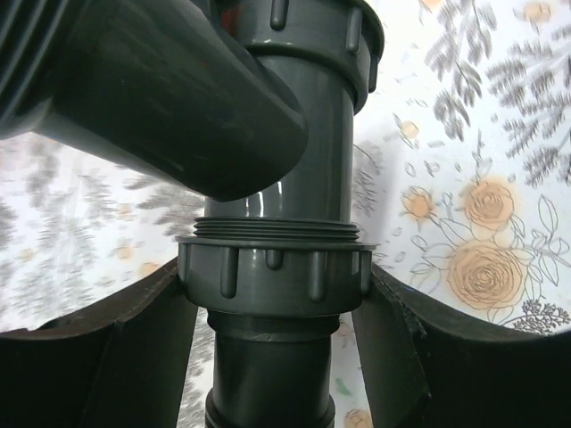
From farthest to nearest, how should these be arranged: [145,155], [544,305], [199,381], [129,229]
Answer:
[129,229] > [199,381] > [544,305] > [145,155]

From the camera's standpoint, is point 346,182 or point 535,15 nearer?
point 346,182

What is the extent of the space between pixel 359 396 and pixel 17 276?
286 millimetres

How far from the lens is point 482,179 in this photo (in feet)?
0.679

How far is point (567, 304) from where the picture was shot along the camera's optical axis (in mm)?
190

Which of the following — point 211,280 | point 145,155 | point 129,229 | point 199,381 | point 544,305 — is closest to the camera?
point 145,155

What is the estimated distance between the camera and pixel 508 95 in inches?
8.17

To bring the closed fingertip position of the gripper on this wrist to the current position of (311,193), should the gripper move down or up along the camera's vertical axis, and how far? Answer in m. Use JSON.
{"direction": "up", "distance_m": 0.025}

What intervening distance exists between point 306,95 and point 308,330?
0.223 ft

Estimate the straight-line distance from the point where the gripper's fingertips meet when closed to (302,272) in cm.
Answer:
5.6

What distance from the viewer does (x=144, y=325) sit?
85 mm

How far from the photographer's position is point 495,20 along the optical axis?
8.40 inches

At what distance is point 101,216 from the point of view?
0.897ft

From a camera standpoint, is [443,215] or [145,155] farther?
[443,215]

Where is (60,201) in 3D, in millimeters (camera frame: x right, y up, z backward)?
(-180, 13, -285)

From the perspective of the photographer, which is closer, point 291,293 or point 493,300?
point 291,293

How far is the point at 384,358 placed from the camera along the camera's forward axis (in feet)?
0.318

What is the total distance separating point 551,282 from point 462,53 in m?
0.146

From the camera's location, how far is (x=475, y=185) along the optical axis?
0.208 metres

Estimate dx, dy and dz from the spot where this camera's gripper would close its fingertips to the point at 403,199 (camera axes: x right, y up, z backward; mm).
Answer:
(79, 29, -68)

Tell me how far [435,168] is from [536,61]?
8.5 cm

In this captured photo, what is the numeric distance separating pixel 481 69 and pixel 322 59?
0.165 meters

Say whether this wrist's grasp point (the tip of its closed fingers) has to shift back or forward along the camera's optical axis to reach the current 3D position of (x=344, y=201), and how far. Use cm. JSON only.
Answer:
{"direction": "back", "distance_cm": 3.8}

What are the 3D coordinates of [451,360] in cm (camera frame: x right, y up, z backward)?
(3.0, -2.5, -6.1)

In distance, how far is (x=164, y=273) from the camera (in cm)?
11.4

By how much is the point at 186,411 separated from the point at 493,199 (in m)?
0.242

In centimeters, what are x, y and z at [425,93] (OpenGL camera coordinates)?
(9.3, 7.9, -22.0)
